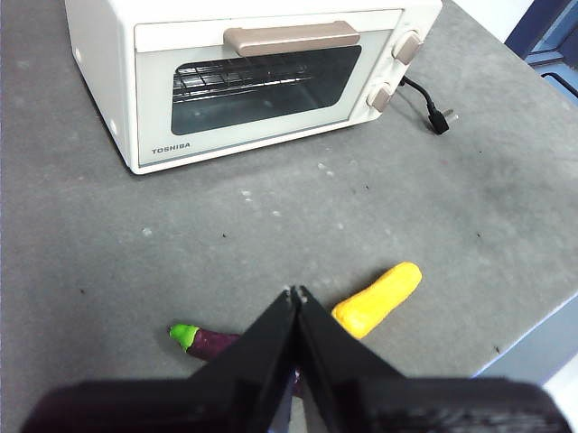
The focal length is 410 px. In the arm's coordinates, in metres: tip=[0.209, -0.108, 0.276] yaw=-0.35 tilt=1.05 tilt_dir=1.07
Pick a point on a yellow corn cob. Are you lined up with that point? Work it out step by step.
Yellow corn cob: pixel (359, 313)
Where the gripper would land if lowered straight down: below the image
Gap right in the image ≈ 0.124 m
Gap up in the image ≈ 0.124 m
Image right, in the arm's axes = (cos(yaw), sin(yaw)) = (cos(-0.35), sin(-0.35)) = (0.939, -0.343)
Image up, in the arm's axes = (-sin(yaw), cos(yaw)) = (0.343, 0.939)
Move = gap right × image right + gap up × image up = 0.124 × (0.939, -0.343) + 0.124 × (0.343, 0.939) = (0.159, 0.074) m
Goal = tip + move = (0.209, -0.108) + (0.159, 0.074) = (0.368, -0.034) m
Distance to move = √(0.159² + 0.074²) = 0.175 m
Lined up (within 0.02 m)? 0.175 ≥ 0.02, so no
